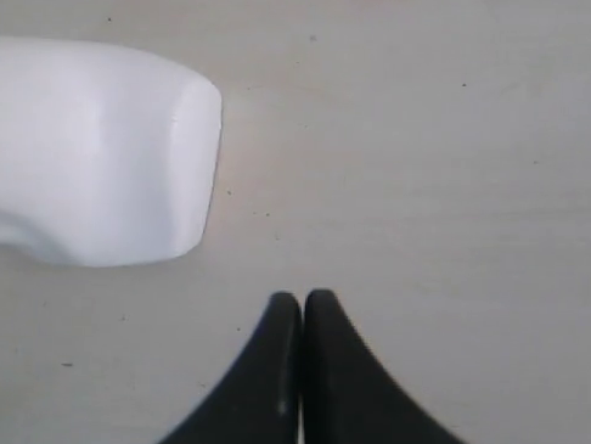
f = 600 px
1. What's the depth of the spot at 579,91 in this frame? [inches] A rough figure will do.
Approximately 13 in.
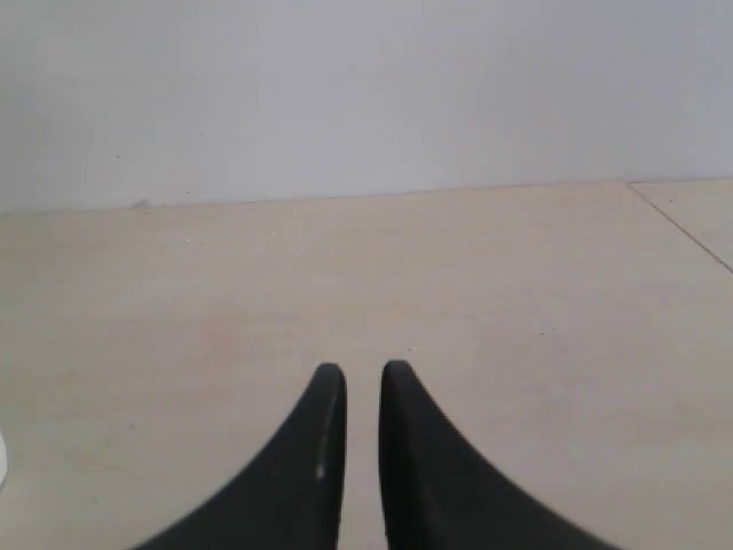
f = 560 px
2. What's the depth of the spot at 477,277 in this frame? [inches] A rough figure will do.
Approximately 21 in.
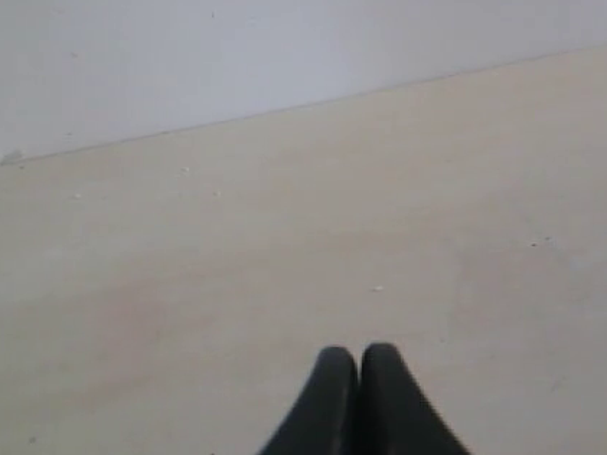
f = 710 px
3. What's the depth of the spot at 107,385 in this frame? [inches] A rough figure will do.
Approximately 16 in.
